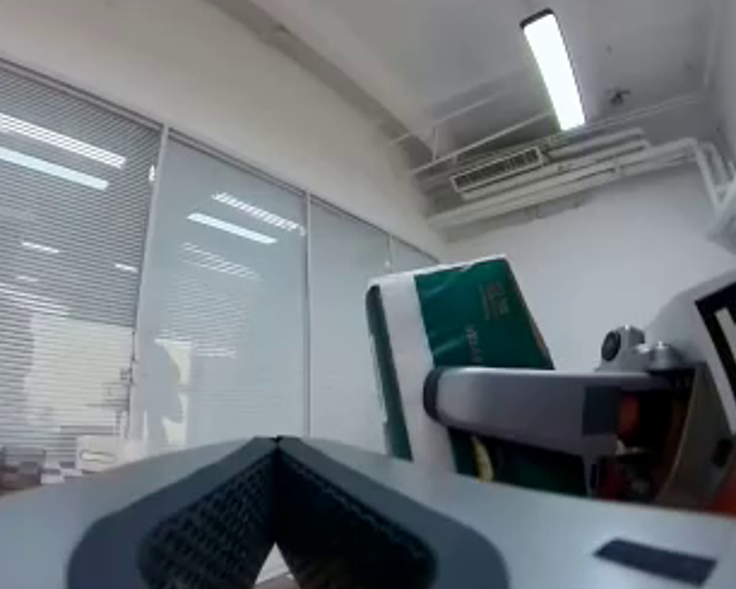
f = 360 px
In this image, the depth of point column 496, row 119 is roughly 3.488 meters.
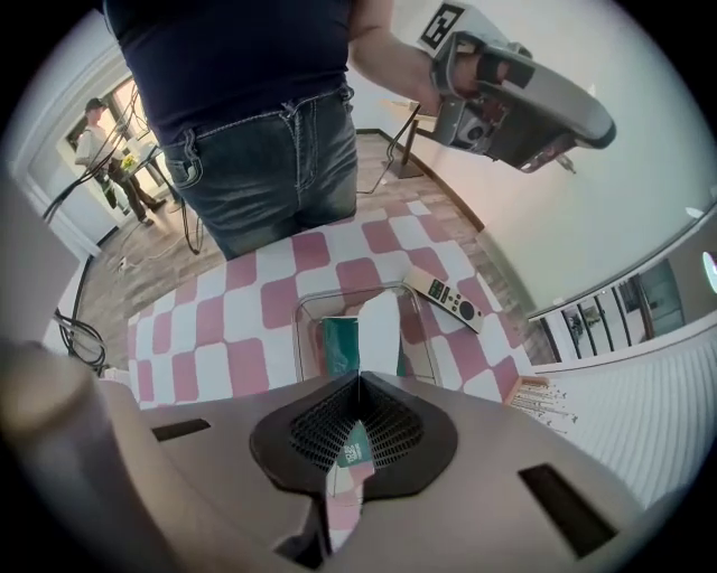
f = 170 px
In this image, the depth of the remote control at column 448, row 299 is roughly 0.251 meters.
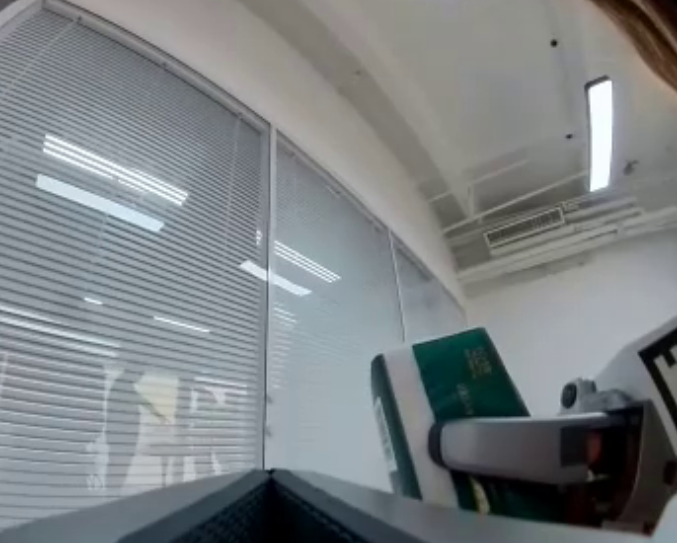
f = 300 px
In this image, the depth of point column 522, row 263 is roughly 3.497 meters.
